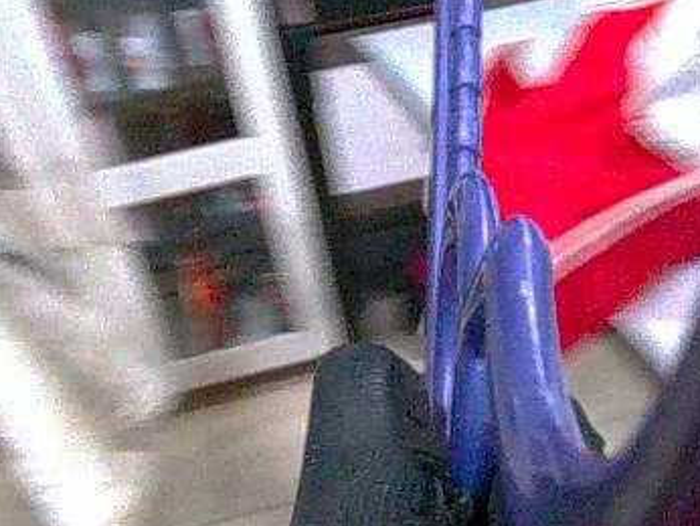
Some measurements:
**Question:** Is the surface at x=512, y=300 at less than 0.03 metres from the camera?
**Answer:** no

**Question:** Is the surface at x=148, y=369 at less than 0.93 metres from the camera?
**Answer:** yes

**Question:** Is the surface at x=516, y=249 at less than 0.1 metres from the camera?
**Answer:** yes

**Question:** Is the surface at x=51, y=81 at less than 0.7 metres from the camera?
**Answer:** no

